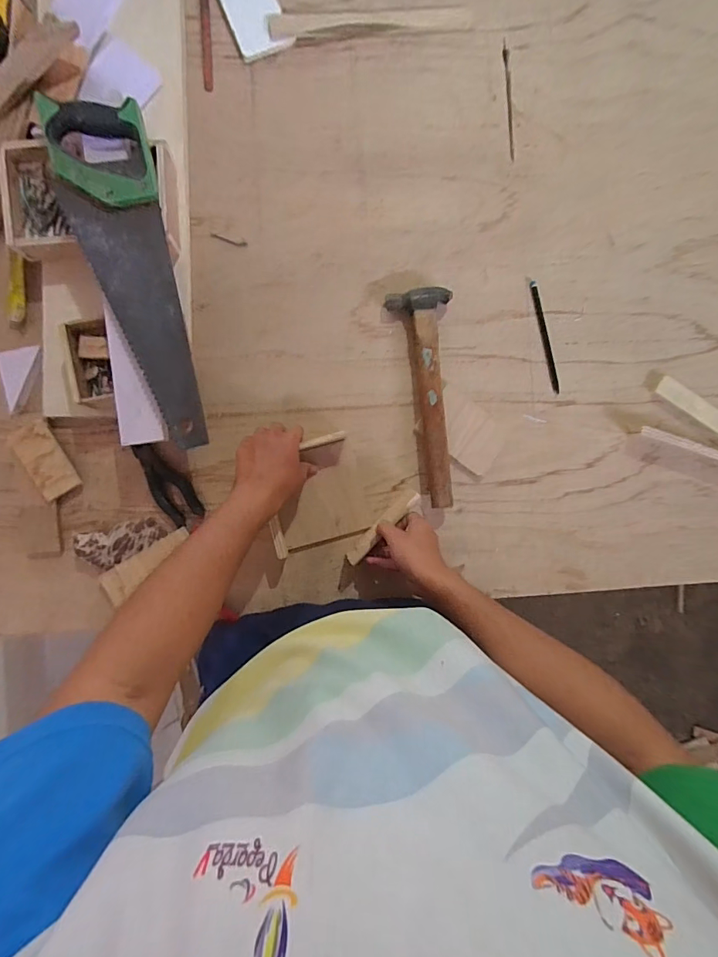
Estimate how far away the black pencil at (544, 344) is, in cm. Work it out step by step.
Opposite edges: (532, 280), (557, 395)
Real span across the line of sight ≈ 17.2 cm
Span in pixels = √((557 − 532)² + (395 − 280)²) = 118 px
Focal length ≈ 440 px
Depth = focal length × real span ÷ span in pixels = 440 × 17.2 ÷ 118 = 64.1 cm
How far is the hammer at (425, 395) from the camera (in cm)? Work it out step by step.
Opposite edges: (429, 287), (432, 509)
Real span across the line of sight ≈ 31.1 cm
Span in pixels = √((432 − 429)² + (509 − 287)²) = 222 px
Depth = focal length × real span ÷ span in pixels = 440 × 31.1 ÷ 222 = 61.6 cm
